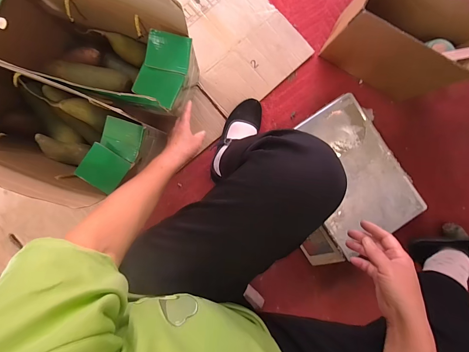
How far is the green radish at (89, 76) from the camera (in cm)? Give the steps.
Edge pixels: (47, 69), (132, 83)
True size ≈ 17.8 cm
Apparent size = √((132 - 47)² + (83 - 69)²) = 86 px
Focal length ≈ 270 px
Distance = focal length × true size / apparent size = 270 × 17.8 / 86 = 55.9 cm
